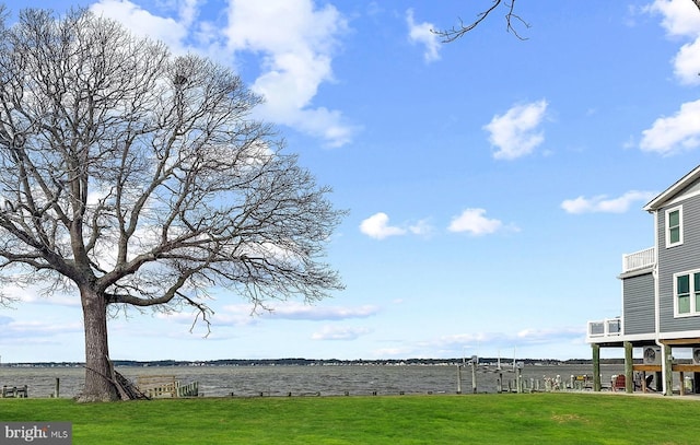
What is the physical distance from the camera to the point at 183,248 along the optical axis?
3725cm

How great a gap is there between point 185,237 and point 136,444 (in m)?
15.4

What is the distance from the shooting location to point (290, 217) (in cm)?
3634

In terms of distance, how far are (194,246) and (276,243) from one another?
3.75 meters

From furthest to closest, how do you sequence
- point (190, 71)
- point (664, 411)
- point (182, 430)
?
point (190, 71) > point (664, 411) > point (182, 430)

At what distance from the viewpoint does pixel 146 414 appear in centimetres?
2992

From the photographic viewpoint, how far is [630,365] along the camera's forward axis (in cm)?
4503

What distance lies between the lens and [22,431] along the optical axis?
67.5 feet

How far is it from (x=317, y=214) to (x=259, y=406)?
908cm

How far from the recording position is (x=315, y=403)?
33.2 m

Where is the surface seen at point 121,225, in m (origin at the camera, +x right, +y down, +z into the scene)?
(-10.24, 0.15, 36.28)

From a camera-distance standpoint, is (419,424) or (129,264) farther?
(129,264)

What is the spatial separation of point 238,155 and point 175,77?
16.2 feet

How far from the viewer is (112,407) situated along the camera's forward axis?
32.6 meters

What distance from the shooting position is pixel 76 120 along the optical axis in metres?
34.0

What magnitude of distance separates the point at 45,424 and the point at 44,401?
551 inches

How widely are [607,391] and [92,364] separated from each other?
29.6 metres

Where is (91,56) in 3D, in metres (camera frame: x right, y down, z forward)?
(-11.27, -7.24, 35.19)

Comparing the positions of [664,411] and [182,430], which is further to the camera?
[664,411]

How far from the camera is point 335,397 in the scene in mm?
36938

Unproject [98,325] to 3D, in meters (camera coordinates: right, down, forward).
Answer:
(-11.38, 4.66, 36.62)

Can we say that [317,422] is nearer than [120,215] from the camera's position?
Yes

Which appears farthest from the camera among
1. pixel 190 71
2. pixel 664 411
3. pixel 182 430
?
pixel 190 71
